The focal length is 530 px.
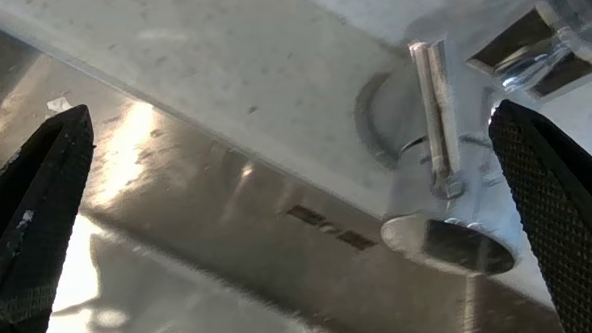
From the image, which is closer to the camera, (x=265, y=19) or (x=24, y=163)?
(x=24, y=163)

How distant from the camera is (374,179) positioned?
10.02 inches

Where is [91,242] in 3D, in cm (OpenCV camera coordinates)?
(-16.1, 6.0, 40.3)

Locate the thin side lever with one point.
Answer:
(434, 112)

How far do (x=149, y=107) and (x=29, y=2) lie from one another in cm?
6.4

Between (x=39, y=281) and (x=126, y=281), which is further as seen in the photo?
(x=126, y=281)

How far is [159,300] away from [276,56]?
9.78 inches

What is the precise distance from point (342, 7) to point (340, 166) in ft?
0.270

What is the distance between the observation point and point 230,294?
431mm

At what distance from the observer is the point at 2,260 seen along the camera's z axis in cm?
7.4

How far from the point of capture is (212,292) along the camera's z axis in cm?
42.8

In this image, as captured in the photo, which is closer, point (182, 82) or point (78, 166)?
point (78, 166)

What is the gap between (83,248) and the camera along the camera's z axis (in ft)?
1.315

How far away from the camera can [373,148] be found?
255 millimetres

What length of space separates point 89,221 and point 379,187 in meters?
0.249

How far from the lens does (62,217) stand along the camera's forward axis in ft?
0.311

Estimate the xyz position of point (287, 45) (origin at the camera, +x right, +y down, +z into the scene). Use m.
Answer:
(-0.004, -0.059, 0.253)

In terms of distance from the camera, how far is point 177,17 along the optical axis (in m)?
0.231
